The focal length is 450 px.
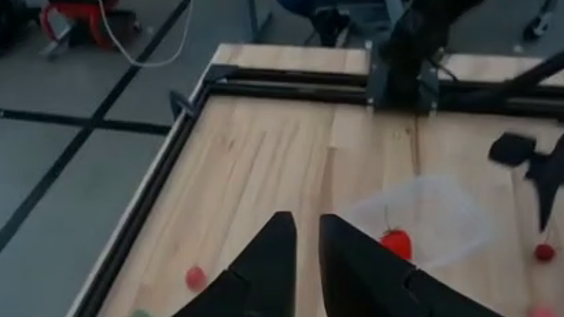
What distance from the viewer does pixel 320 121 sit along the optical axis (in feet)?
2.643

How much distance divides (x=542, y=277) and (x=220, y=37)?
2534 millimetres

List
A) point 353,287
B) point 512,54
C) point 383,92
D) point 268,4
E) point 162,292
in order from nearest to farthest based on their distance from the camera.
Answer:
point 353,287 < point 162,292 < point 383,92 < point 512,54 < point 268,4

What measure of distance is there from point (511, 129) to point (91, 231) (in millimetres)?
1539

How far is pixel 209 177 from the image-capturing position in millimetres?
722

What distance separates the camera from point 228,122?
81.9 centimetres

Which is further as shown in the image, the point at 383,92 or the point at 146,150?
the point at 146,150

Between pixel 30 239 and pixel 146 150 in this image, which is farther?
pixel 146 150

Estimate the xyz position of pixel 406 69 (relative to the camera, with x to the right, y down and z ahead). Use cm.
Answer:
(21.1, -15.2, 76.2)

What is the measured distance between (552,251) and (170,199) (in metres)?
0.536

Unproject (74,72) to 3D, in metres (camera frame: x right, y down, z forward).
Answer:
(-1.247, -0.521, 2.615)

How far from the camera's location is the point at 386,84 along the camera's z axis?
0.804m

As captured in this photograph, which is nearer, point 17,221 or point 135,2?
point 17,221

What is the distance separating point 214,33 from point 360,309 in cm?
292.5

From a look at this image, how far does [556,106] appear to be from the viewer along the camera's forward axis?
0.775 meters

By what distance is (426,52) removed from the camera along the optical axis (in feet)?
2.339

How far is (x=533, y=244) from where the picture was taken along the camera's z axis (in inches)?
23.49

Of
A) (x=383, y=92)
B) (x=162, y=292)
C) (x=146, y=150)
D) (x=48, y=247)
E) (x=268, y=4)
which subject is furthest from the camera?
(x=268, y=4)

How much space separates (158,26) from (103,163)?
4.295 feet

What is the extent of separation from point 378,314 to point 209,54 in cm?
272.4

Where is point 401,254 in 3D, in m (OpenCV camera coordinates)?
(0.151, 0.122, 0.569)

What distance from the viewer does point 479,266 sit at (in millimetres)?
579

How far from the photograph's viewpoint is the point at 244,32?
267.4cm
